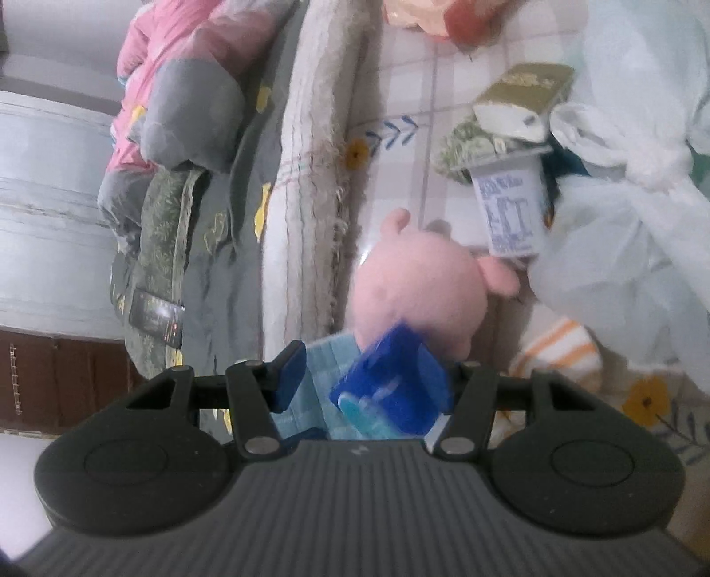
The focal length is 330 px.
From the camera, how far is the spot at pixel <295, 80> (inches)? 14.7 in
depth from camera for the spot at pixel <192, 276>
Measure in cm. 51.6 cm
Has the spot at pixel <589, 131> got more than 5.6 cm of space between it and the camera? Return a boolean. True
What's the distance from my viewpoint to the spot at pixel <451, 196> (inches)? 11.1 in
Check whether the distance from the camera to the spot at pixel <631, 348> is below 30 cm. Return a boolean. True
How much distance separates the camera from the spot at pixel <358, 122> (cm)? 35.5 cm
